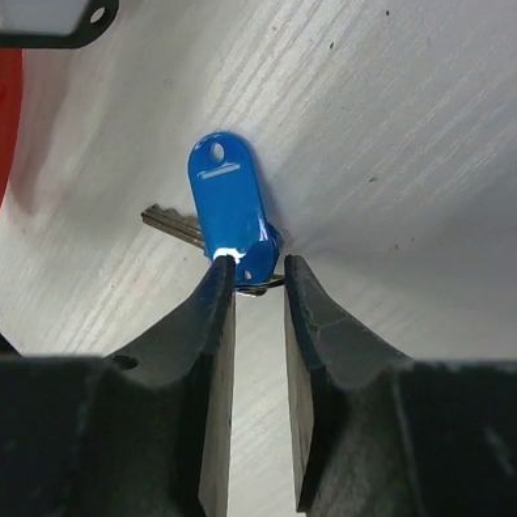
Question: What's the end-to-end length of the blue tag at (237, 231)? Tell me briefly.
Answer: That's around 4.7 centimeters.

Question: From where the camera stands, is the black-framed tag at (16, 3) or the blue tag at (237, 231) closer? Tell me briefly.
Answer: Going with the black-framed tag.

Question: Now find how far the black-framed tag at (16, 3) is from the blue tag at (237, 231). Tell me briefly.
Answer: 8.2 centimeters or so.

